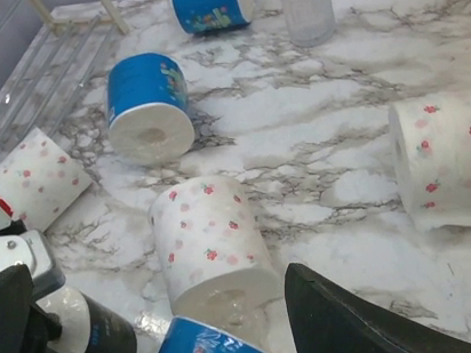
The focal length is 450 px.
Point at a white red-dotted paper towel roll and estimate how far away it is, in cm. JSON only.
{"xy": [463, 144], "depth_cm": 36.7}
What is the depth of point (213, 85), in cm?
66.5
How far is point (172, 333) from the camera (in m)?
0.396
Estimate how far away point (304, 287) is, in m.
0.128
